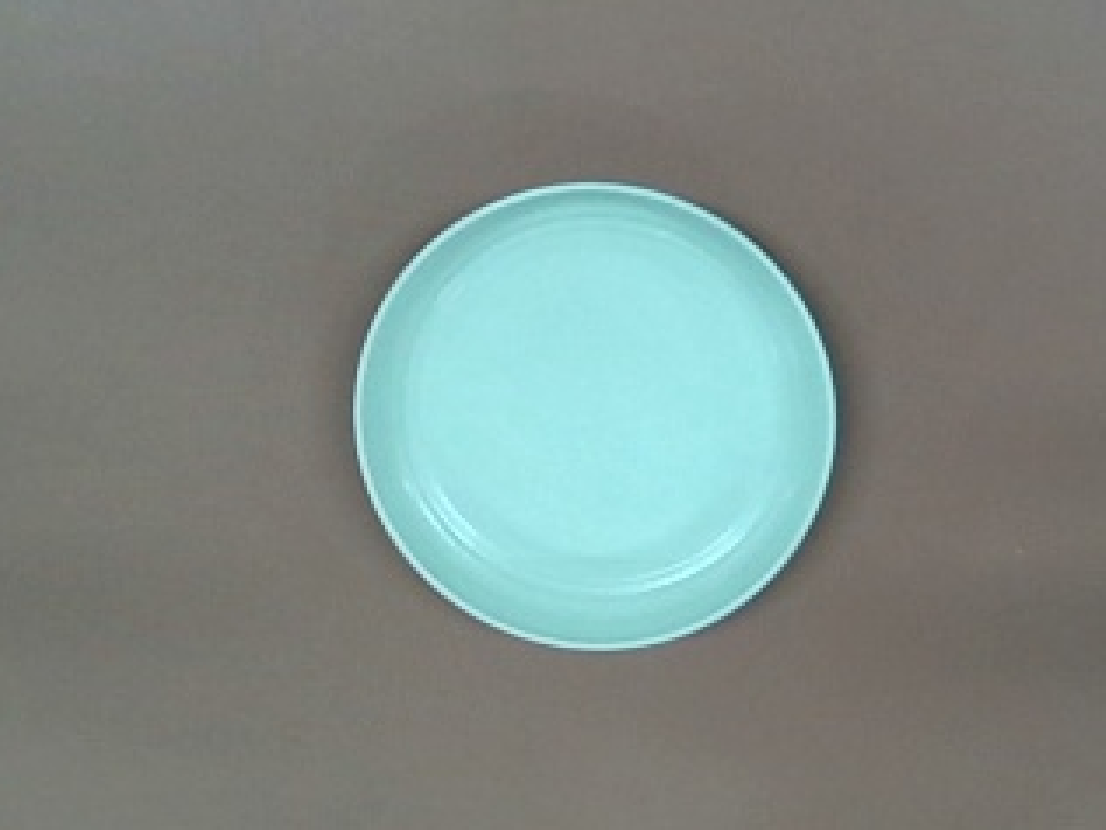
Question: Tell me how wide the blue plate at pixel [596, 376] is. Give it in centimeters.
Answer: 19.8 cm

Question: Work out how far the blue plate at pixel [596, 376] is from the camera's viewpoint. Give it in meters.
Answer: 0.573 m

